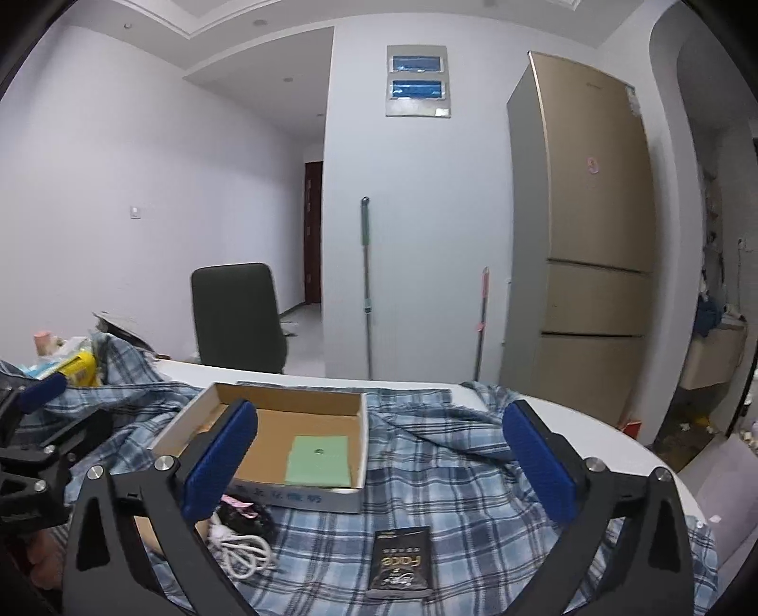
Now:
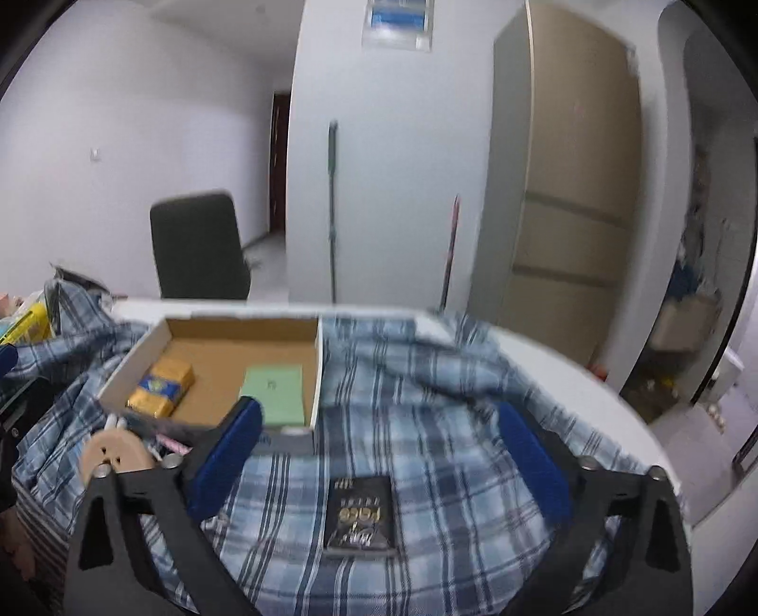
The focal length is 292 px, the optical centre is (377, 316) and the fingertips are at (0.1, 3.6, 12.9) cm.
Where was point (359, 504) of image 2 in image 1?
[400, 552]
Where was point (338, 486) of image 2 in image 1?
[380, 537]
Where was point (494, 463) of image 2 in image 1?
[523, 516]
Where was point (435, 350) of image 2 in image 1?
[469, 419]
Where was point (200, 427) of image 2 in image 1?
[253, 485]
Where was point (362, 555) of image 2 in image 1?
[401, 595]
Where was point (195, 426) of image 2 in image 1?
[249, 484]
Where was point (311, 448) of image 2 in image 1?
[356, 507]
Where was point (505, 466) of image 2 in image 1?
[533, 517]
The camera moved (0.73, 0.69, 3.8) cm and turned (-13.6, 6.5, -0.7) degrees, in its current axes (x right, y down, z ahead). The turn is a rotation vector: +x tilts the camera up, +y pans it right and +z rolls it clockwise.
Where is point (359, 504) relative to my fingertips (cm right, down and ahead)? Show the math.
Same point in image 1: (400, 552)
Lens distortion: too large to triangulate
Depth ~ 17.6 cm
Right of the camera ~ -1.2 cm
Down from the camera ~ 13.4 cm
Offset = (right, down, depth) - fingertips = (-1.2, 13.4, 17.6) - (0.1, 3.6, 12.9) = (-1.3, 9.8, 4.7) cm
If I closed now, would that point be between the fingertips? no
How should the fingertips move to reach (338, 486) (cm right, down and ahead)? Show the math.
Same point in image 1: (380, 537)
Lens distortion: too large to triangulate
Depth ~ 19.2 cm
Right of the camera ~ -3.0 cm
Down from the camera ~ 12.9 cm
Offset = (right, down, depth) - fingertips = (-3.0, 12.9, 19.2) - (0.1, 3.6, 12.9) = (-3.1, 9.3, 6.3) cm
If I closed now, would that point be between the fingertips? no
